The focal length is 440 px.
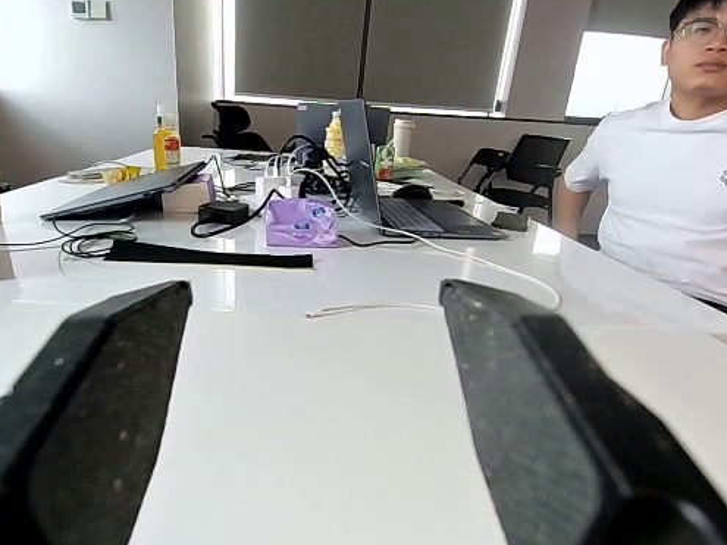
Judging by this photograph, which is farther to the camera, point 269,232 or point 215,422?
point 269,232

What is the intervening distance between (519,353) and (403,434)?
0.872 feet

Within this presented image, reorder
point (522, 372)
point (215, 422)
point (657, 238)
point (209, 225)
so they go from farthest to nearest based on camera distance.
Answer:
point (657, 238)
point (209, 225)
point (215, 422)
point (522, 372)

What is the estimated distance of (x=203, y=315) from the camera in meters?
0.455

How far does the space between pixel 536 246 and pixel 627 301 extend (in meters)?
0.276

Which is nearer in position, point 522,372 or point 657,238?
point 522,372

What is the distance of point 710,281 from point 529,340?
43.69 inches

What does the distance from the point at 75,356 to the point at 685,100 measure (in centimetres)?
115.3

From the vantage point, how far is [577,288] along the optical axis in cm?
64.5

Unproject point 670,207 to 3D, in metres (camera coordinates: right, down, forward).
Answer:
(0.621, -0.132, 0.959)

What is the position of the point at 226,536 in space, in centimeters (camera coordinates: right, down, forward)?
(-7.0, 13.6, 22.8)

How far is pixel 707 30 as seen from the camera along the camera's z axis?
0.874 metres

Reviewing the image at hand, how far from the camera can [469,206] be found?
112.1 cm

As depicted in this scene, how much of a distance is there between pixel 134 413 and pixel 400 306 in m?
0.458

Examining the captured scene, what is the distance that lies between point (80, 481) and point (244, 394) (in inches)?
11.50

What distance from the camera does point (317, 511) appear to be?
9.78 inches

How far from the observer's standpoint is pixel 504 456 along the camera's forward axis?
7.4cm

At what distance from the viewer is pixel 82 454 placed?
0.060 metres

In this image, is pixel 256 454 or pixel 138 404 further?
pixel 256 454

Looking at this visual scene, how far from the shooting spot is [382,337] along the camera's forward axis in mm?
448

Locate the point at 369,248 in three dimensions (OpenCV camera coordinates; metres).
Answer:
(0.009, -0.039, 0.733)

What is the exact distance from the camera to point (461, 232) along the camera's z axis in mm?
852

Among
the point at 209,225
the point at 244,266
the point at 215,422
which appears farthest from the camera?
the point at 209,225
